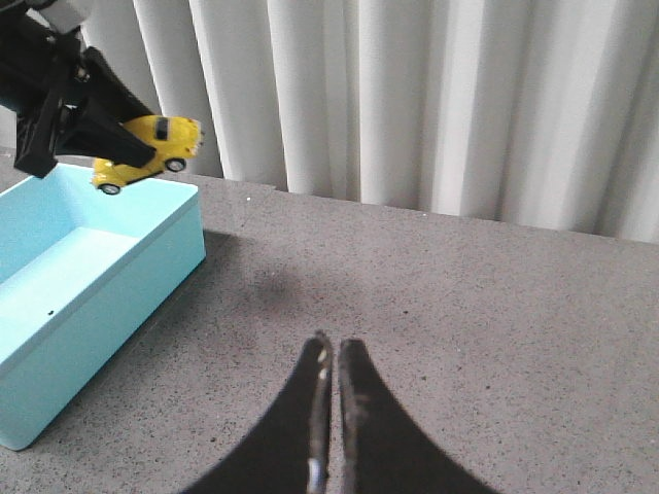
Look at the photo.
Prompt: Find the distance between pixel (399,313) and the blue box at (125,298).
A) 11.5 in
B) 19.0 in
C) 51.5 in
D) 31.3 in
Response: A

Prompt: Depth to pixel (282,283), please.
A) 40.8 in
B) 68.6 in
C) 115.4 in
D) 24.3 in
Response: D

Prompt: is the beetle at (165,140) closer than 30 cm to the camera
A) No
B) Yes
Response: A

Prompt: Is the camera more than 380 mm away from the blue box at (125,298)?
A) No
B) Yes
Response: B

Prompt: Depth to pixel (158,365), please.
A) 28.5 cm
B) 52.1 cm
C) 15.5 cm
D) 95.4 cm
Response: B

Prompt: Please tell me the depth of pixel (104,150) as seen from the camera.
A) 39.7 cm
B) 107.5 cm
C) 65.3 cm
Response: A

